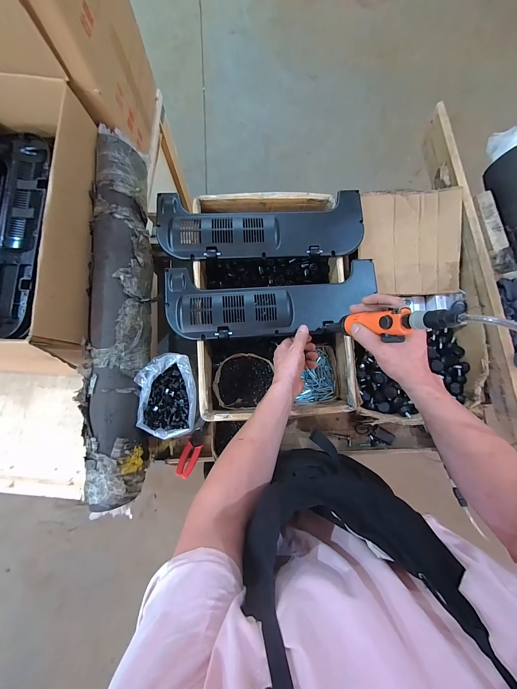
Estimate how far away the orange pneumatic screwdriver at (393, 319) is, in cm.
40.3
